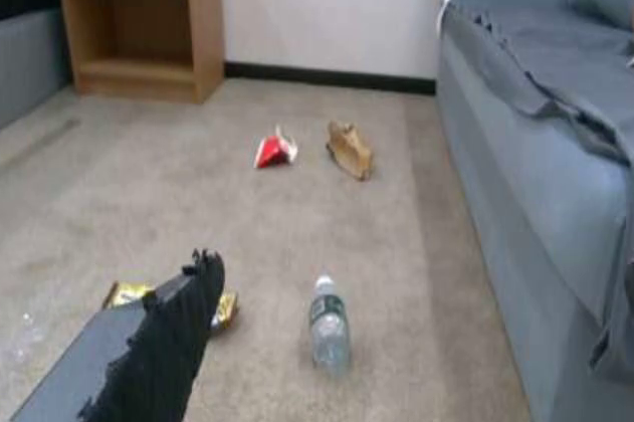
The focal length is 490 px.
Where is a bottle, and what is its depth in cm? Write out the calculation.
Position in the image: (330, 323)
Edges: (323, 274), (334, 373)
Apparent span = √((334 − 323)² + (373 − 274)²) = 100 px
Actual span ≈ 14.9 cm
Distance = focal length × actual span / apparent span = 490 × 14.9 / 100 = 73.0 cm
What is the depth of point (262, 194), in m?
1.164
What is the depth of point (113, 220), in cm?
100.8
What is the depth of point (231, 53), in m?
1.879
